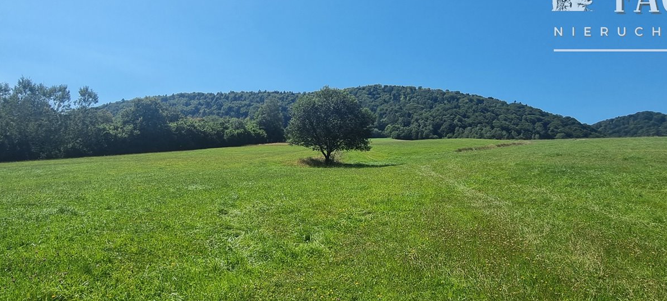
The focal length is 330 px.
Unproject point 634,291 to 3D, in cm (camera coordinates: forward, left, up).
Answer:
(695, -600, -284)

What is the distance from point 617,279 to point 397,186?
42.2 ft

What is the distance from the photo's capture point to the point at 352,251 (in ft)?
29.6

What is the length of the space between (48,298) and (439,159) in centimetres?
3940

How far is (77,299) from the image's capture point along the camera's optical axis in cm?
604

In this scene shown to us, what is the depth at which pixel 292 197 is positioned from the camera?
1656 cm

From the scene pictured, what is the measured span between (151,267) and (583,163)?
1129 inches

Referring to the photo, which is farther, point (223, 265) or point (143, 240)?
point (143, 240)

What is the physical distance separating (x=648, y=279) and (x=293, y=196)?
1293cm

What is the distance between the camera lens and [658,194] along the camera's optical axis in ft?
49.7

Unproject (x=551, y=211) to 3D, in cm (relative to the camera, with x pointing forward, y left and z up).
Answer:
(1345, -851, -245)

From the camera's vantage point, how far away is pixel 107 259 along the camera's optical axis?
7.88m

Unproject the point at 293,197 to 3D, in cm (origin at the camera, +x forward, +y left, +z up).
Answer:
(1668, 214, -244)

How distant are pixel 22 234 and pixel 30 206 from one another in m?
5.29

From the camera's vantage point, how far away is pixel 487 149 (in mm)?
56152

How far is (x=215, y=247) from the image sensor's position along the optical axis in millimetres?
9220

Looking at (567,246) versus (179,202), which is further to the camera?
(179,202)

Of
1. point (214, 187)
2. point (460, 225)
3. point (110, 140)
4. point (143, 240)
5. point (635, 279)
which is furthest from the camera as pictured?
point (110, 140)

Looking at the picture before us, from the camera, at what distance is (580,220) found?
478 inches

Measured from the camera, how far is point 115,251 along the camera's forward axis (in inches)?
334

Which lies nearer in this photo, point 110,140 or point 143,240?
point 143,240

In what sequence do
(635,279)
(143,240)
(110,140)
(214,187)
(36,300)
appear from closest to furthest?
1. (36,300)
2. (635,279)
3. (143,240)
4. (214,187)
5. (110,140)

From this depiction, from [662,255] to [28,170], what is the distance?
44.8m
